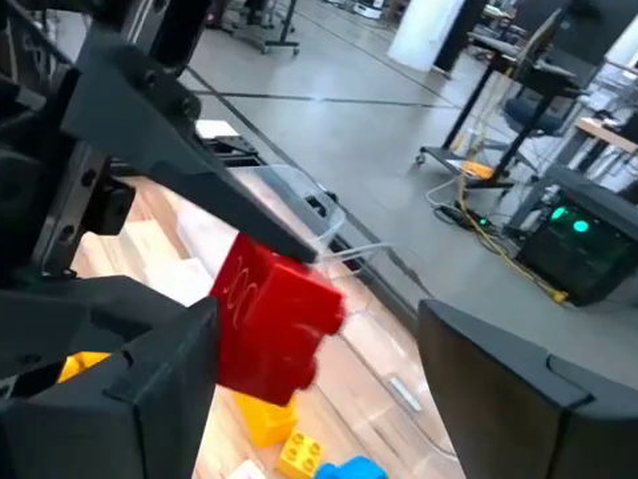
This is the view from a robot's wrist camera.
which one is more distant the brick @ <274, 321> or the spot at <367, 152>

I think the spot at <367, 152>.

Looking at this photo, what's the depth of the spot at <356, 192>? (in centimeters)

Around 290.7 cm.

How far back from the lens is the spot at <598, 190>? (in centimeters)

275.9 cm.

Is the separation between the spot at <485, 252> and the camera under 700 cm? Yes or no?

Yes

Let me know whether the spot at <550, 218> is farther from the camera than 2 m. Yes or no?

Yes

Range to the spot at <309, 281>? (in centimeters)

Roughly 10.4 cm from the viewpoint.

